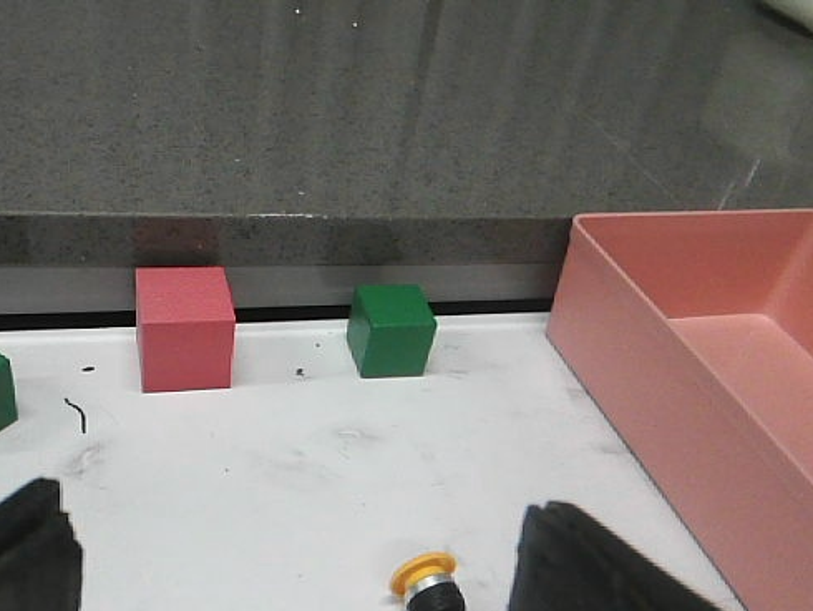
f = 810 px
What's the pink cube seen at (184, 307)'s width (cm)? Reply in plain English.
Answer: Best guess: 6.0 cm.
camera to the pink bin seen at (697, 322) distance pls
[cm] Reply in plain English.
Answer: It's about 69.0 cm away.
At what distance from the camera does the pink cube seen at (184, 307) appear (cm)? Reply in plain English.
Answer: About 52.3 cm.
